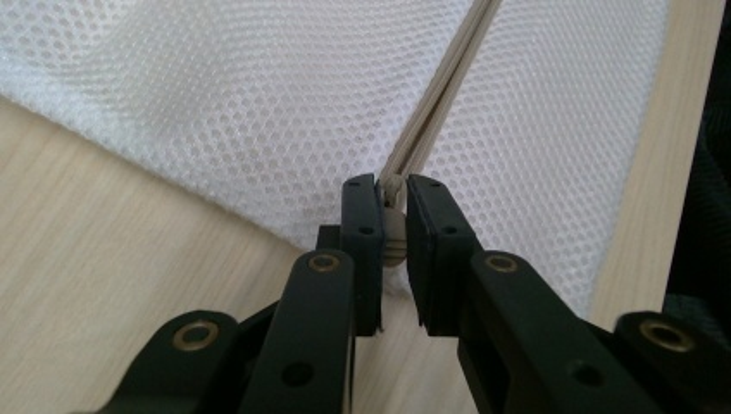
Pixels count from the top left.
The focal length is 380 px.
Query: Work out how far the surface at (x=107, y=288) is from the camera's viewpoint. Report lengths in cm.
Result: 11.4 cm
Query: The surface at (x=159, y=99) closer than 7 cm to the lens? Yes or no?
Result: No
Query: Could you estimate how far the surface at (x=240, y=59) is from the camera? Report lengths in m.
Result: 0.135 m
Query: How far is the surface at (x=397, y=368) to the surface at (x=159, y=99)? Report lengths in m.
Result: 0.121 m
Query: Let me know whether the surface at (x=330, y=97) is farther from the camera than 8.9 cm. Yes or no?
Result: Yes
